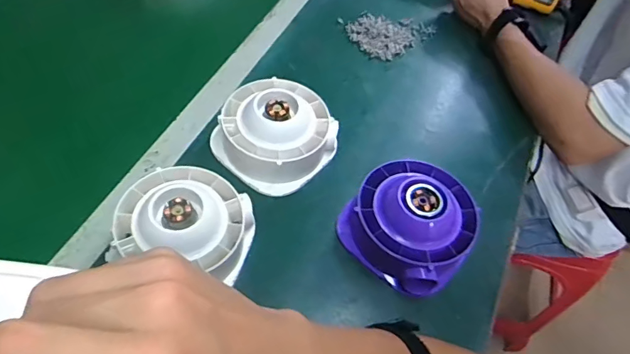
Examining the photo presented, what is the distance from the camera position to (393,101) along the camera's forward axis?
2.075 ft

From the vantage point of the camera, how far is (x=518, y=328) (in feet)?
3.75

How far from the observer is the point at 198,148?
0.54m

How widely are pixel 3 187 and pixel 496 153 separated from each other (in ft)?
2.79

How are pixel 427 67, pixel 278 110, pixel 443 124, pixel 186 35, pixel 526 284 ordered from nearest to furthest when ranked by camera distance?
1. pixel 278 110
2. pixel 443 124
3. pixel 427 67
4. pixel 186 35
5. pixel 526 284

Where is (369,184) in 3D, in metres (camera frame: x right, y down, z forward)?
(0.058, 0.009, 0.490)

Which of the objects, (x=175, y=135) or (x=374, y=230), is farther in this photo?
(x=175, y=135)

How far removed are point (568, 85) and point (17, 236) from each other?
0.95 metres

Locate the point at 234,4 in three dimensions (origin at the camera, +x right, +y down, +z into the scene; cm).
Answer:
(-17.0, -35.9, 93.4)

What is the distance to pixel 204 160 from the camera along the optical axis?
1.750 feet

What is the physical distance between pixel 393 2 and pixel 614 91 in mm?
363

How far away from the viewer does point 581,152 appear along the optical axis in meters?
0.59

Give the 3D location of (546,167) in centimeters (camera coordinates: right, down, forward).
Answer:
(39.3, -1.5, 79.0)

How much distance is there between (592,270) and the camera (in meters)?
0.90

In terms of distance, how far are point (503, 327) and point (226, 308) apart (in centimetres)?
115.7

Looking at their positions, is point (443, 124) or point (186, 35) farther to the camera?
point (186, 35)

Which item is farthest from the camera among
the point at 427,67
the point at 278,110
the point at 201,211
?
the point at 427,67

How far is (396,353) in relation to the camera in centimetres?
28.7

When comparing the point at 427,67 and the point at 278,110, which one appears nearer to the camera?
the point at 278,110

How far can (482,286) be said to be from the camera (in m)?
0.48

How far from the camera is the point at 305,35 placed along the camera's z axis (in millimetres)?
694

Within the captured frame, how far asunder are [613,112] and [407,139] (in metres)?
0.23

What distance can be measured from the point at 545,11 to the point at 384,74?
12.87 inches
